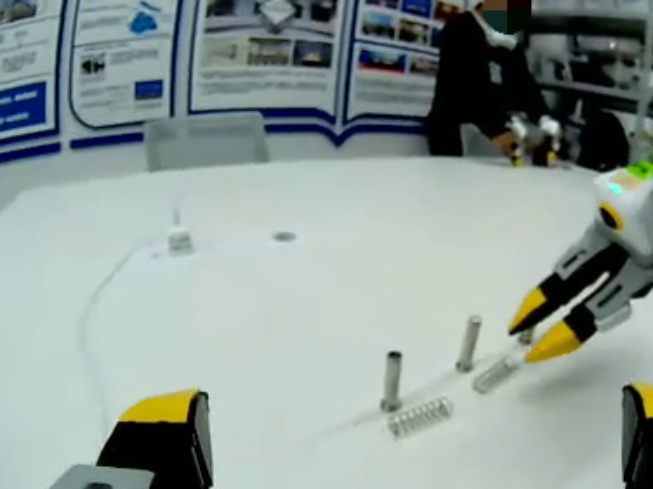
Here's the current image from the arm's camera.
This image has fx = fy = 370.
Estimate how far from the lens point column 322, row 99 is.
225.4 cm.
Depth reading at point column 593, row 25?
176.1 cm.
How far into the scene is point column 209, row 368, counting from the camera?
31.9 cm.
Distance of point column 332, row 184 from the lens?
91.3 cm.
